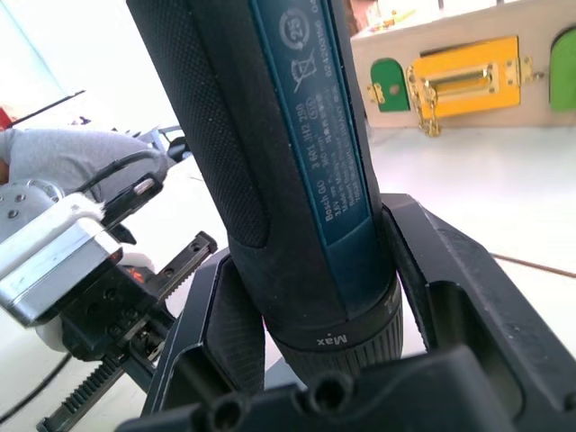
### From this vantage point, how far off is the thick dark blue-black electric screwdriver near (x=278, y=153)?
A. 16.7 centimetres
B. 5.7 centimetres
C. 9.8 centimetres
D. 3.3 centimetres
B

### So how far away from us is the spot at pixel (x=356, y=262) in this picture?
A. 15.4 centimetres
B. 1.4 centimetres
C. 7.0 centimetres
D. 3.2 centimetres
C

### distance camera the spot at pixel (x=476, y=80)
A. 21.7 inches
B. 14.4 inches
B

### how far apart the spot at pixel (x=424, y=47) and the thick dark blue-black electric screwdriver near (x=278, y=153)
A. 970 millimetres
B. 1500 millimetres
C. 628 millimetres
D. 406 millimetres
D

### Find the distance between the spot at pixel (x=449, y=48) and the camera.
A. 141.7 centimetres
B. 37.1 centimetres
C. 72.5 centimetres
B

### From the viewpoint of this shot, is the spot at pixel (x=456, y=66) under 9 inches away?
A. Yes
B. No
B

